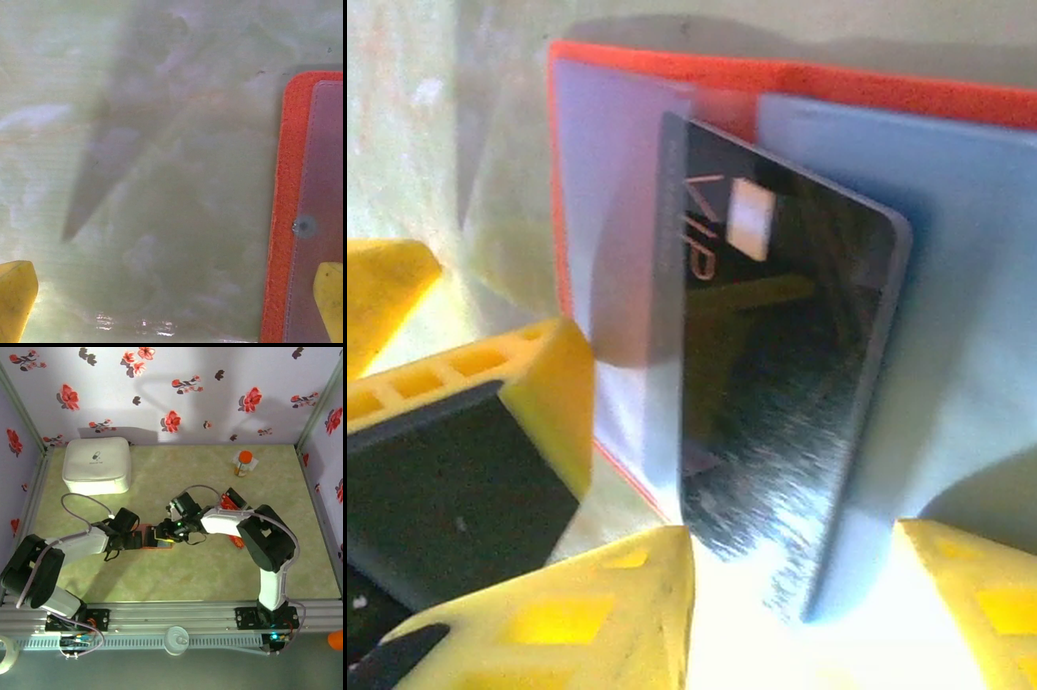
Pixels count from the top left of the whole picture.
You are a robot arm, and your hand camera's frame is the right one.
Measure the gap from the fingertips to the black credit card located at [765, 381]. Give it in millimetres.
29
